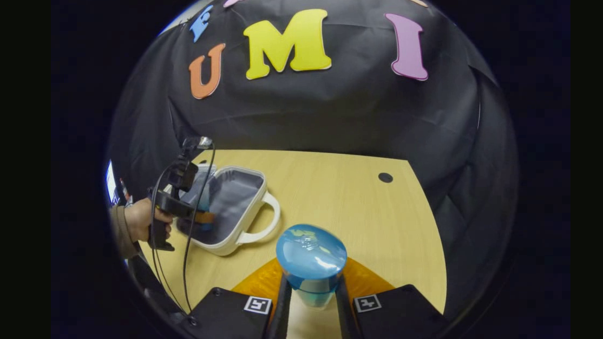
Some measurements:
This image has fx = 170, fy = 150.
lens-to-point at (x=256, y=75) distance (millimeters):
517
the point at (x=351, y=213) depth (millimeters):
401
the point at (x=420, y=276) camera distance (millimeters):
200
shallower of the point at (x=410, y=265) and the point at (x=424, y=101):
point at (x=410, y=265)
